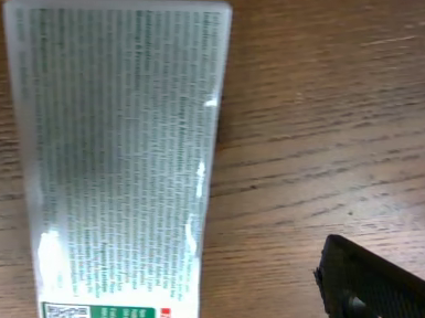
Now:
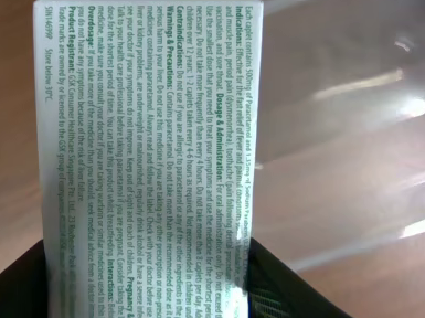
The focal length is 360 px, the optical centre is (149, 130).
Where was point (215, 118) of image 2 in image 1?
moved
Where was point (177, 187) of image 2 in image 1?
moved
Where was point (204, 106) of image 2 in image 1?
moved
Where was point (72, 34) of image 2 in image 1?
moved
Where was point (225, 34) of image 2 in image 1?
moved
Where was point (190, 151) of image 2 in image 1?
moved
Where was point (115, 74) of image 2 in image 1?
moved
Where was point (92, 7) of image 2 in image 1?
moved
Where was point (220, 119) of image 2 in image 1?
moved
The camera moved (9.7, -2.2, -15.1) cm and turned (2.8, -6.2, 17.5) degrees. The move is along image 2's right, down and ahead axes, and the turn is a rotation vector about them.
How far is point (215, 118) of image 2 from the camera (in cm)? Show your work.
Match in image 1: it moved, so can't triangulate
Estimated depth ≈ 8.1 cm
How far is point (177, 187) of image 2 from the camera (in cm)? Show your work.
Match in image 1: it moved, so can't triangulate
Estimated depth ≈ 8.1 cm
